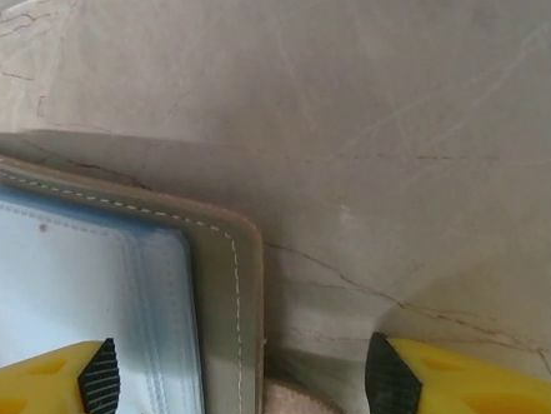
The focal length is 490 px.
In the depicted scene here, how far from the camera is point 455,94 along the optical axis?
7.1 cm

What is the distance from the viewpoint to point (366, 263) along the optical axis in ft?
0.292

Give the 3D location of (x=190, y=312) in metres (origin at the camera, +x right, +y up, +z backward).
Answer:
(-0.016, -0.020, -0.094)

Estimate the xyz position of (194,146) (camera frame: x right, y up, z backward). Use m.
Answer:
(-0.015, 0.011, -0.089)

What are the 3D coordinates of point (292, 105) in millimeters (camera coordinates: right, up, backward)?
(3, 16, -79)

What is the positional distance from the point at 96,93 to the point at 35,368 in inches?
1.94

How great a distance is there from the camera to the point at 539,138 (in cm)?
7.1

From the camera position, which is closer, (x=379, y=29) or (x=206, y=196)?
(x=379, y=29)

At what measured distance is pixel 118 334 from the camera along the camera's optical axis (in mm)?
102

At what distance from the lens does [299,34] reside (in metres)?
0.074

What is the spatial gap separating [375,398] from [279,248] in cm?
3.1

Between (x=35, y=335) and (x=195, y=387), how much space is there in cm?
4.3

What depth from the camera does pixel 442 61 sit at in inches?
2.75

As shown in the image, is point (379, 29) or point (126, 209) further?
point (126, 209)

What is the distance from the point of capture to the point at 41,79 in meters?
0.092

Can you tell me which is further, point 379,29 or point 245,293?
point 245,293

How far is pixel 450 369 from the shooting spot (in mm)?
79

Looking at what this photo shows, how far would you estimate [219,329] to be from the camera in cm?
9.7

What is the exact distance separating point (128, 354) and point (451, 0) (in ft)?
0.294

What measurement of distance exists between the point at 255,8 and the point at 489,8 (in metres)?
0.033
